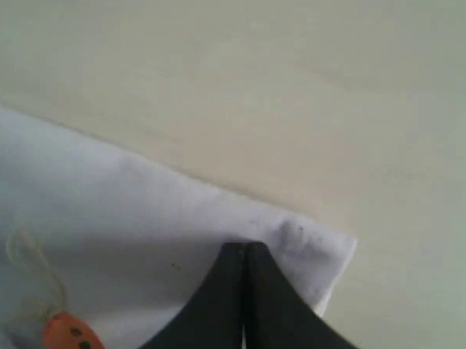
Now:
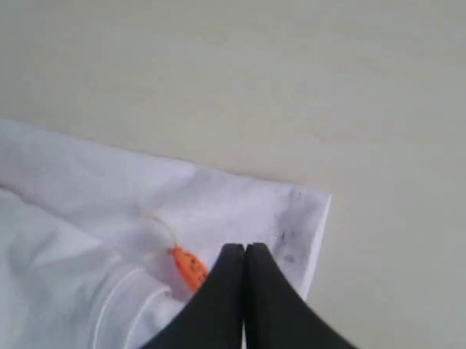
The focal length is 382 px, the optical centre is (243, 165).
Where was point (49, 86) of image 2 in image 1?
out of view
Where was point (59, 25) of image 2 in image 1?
out of view
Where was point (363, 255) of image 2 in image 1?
[388, 288]
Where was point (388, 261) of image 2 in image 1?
[429, 298]
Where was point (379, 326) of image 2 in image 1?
out of view
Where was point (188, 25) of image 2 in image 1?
out of view
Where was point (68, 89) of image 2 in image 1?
out of view
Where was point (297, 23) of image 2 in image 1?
out of view
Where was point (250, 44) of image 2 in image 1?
out of view
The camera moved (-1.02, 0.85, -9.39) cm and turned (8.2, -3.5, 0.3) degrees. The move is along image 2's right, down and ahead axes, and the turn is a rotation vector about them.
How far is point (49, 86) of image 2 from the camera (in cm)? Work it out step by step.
Match in image 1: out of view, so can't triangulate
Estimated depth ≈ 24.8 cm
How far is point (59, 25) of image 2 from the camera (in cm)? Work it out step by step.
Match in image 1: out of view, so can't triangulate
Estimated depth ≈ 25.5 cm
